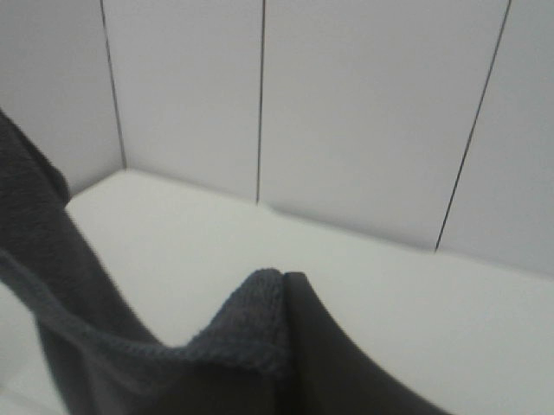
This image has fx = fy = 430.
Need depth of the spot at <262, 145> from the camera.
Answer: approx. 735 millimetres
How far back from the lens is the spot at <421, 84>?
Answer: approx. 593 millimetres
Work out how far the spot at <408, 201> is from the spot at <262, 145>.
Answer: approx. 255 millimetres
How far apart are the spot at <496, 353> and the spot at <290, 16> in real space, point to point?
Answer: approx. 520 millimetres
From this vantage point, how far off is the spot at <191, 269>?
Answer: approx. 634 millimetres
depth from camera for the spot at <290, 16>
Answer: approx. 613 millimetres
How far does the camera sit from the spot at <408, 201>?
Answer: approx. 687 millimetres
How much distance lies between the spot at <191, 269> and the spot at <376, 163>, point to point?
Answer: approx. 323 millimetres
